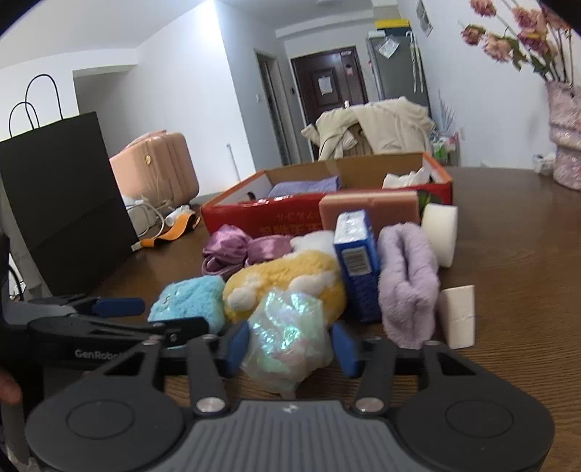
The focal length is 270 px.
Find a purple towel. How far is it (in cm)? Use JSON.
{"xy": [281, 189], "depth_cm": 49.3}
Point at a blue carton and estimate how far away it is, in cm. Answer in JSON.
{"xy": [356, 248], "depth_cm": 17.6}
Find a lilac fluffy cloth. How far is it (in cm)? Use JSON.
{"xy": [408, 279], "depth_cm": 16.6}
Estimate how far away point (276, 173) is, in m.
0.543
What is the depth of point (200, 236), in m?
0.485
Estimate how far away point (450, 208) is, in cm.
22.0
